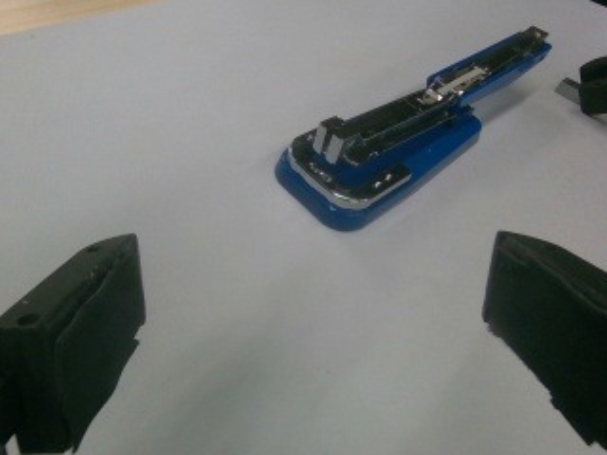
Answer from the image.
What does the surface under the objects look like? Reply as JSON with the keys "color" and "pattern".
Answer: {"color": "white", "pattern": "plain"}
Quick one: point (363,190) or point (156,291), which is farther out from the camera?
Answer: Point (363,190).
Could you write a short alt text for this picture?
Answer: A blue stapler opened out on a pale surface, seen between two black gripper fingers.
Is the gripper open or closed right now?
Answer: The gripper is open, with its two fingers spread well apart.
